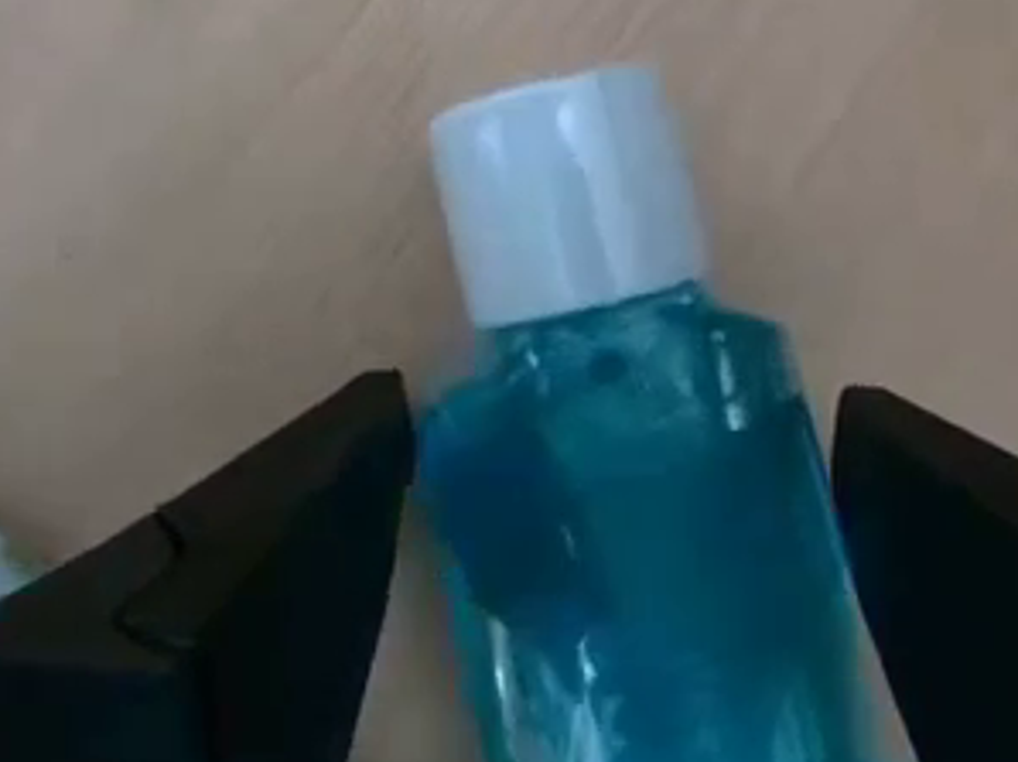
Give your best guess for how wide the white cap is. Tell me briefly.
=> 0.9 inches or so.
